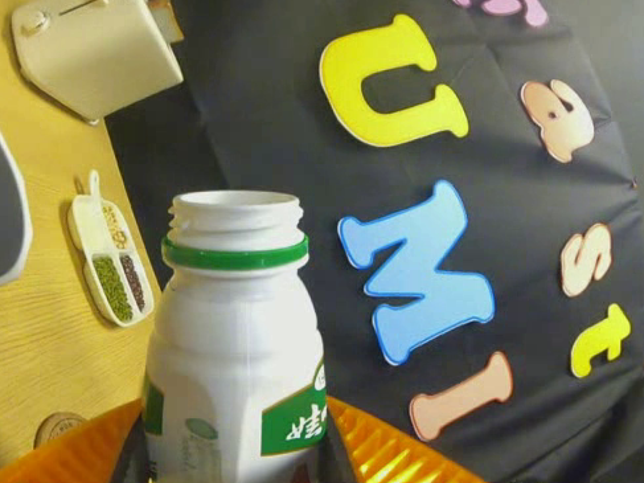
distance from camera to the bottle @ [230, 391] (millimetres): 99
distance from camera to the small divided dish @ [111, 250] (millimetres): 494
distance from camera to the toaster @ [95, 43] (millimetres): 438
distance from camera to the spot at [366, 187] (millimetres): 916
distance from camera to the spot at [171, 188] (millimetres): 841
